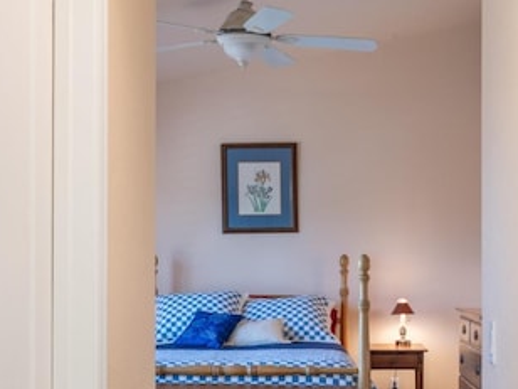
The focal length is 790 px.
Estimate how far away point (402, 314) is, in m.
5.957
